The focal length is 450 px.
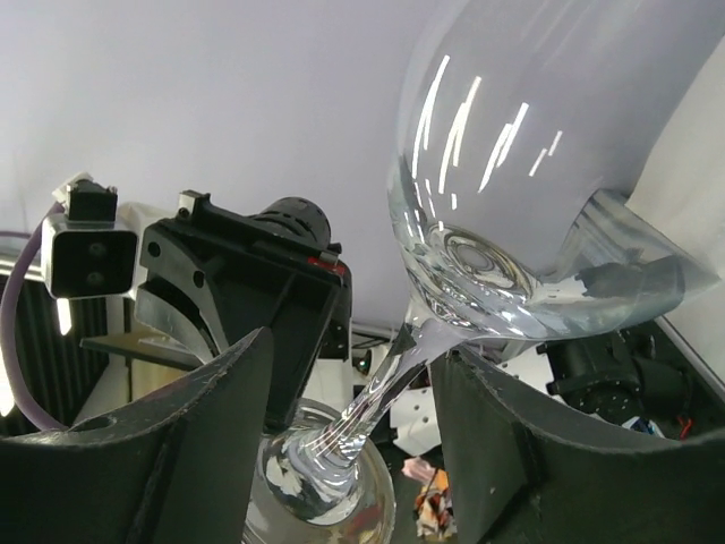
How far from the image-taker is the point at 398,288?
2.480 feet

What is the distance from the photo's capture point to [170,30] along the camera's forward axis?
0.534m

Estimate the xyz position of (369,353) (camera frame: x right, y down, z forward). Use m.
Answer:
(0.012, 0.128, 0.736)

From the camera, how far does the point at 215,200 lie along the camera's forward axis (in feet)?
2.142

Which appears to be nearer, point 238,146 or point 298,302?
point 298,302

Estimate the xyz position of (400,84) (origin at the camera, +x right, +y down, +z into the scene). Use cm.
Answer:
(4.9, -24.7, 57.1)

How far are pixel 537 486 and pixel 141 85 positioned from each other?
25.93 inches

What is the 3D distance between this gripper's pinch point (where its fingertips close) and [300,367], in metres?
0.043

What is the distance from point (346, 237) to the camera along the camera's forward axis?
0.695 m

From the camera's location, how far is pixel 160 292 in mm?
225

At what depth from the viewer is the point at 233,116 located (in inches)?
23.24

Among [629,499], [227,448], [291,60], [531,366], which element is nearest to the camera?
[629,499]

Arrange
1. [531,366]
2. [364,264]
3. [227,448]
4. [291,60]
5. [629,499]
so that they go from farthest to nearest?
1. [364,264]
2. [291,60]
3. [531,366]
4. [227,448]
5. [629,499]

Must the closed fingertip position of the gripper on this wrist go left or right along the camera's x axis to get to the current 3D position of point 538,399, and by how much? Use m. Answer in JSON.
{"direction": "right", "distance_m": 0.039}

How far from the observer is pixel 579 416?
0.078m

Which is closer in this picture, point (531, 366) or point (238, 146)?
point (531, 366)

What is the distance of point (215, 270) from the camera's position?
21.0cm

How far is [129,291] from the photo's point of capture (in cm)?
25.9

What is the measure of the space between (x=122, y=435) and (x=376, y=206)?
2.027 feet

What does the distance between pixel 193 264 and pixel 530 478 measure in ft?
0.587

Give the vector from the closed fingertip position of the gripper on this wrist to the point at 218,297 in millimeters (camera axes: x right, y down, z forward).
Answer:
(-61, -10, 50)

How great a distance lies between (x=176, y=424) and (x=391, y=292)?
694mm

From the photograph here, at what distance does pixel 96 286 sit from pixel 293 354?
13.4cm

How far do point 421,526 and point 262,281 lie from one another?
2.744m

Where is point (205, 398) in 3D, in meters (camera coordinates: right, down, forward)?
(-0.030, 0.024, 0.086)

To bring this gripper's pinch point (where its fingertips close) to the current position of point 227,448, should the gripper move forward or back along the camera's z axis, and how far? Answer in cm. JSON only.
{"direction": "back", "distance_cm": 5.5}

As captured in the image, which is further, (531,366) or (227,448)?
(531,366)
